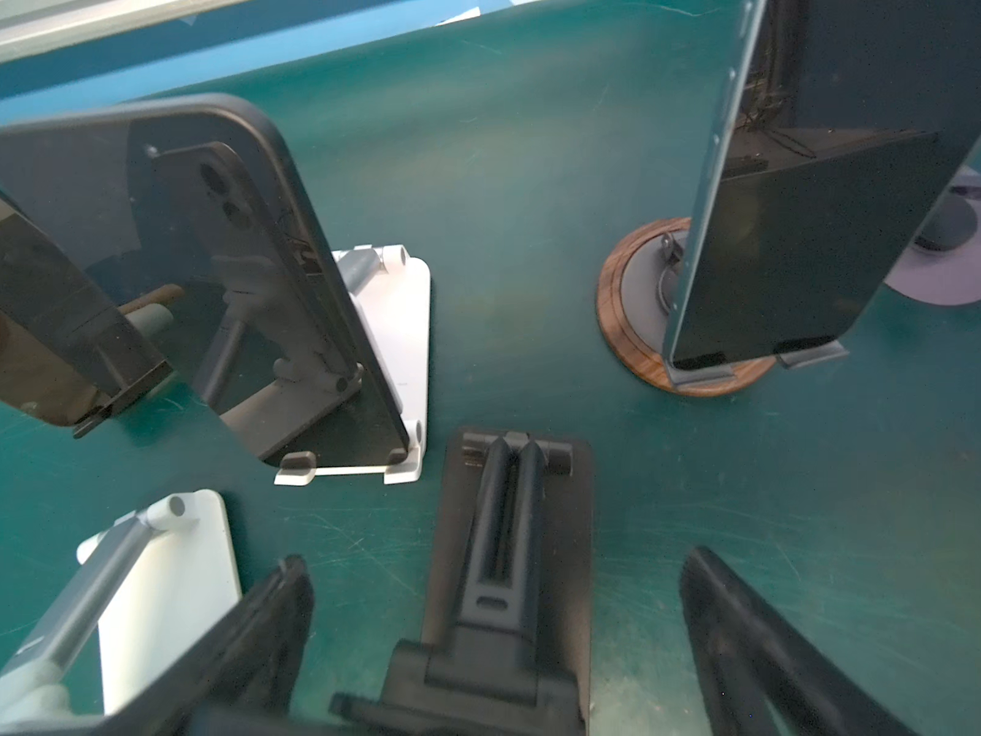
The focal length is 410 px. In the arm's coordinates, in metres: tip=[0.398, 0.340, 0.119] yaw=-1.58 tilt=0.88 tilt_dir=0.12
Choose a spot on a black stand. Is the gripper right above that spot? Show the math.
Black stand: pixel (511, 485)
Where the gripper would land: (501, 562)
Error right in the image ≈ 0.001 m
Error up in the image ≈ 0.023 m
Image right, in the arm's axes = (cos(yaw), sin(yaw)) = (cos(-1.58), sin(-1.58)) = (-0.009, -1.000)
Image up, in the arm's axes = (-sin(yaw), cos(yaw)) = (1.000, -0.009)
Move = error right · image right + error up · image up = 0.001 · (-0.009, -1.000) + 0.023 · (1.000, -0.009) = (0.023, -0.001) m
Target = tip + move = (0.398, 0.340) + (0.023, -0.001) = (0.421, 0.339) m
Length of the move = √(0.023² + (-0.001)²) = 0.023 m
Lined up (within 0.02 m)? 0.023 ≥ 0.02, so no
